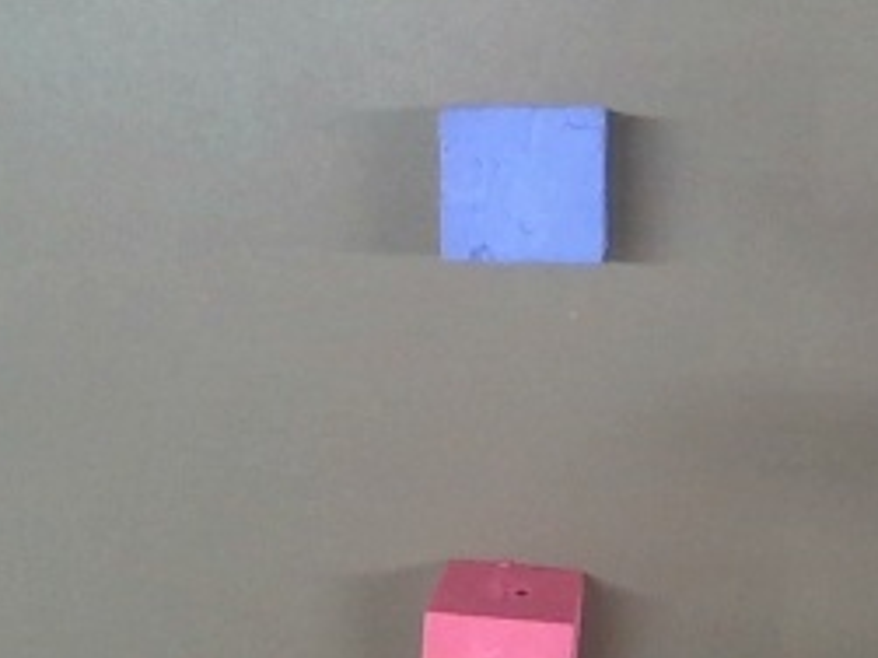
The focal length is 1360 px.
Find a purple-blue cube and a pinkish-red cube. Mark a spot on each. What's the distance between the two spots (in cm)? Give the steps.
Purple-blue cube: at (519, 166), depth ≈ 51.0 cm
Pinkish-red cube: at (501, 621), depth ≈ 53.7 cm
Difference in the image plane ≈ 17.8 cm
Depth difference = 53.7 − 51.0 = 2.7 cm
Straight-line distance = √(difference in the image plane² + depth difference²) = √(17.8² + 2.7²) = 18.0 cm
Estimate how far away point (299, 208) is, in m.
0.574
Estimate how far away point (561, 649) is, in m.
0.538
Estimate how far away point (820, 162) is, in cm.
56.6
